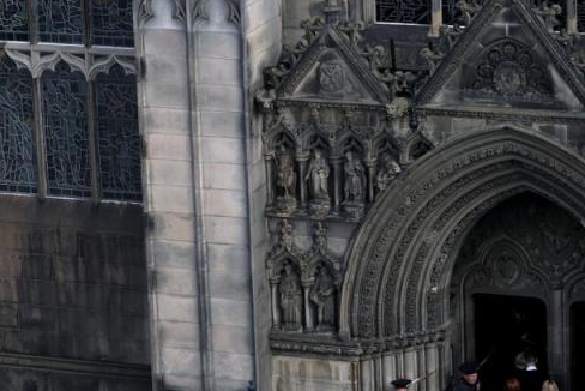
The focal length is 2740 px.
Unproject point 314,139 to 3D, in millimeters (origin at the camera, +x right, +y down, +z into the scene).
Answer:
(262, -659, 32454)

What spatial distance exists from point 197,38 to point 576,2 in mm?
4421

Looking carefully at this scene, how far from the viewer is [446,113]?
3157 centimetres

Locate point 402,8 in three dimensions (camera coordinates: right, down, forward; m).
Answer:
(1.31, -2.22, 32.72)

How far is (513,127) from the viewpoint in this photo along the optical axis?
3118 centimetres

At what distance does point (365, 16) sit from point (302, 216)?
2.50 m

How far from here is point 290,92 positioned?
32.3m

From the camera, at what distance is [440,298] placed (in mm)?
33435

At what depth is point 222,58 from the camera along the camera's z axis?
105 ft

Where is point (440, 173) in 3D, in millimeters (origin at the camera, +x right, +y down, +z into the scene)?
(1724, -258, 31948)

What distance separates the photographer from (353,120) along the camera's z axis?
3214cm

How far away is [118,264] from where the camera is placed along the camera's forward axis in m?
34.4

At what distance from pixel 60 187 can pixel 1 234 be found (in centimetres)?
96

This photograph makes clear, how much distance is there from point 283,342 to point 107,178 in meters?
3.30

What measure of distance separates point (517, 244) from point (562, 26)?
2.90 metres

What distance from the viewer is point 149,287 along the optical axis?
33.1m

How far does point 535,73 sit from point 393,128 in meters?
1.90

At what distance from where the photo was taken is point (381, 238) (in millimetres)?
32581
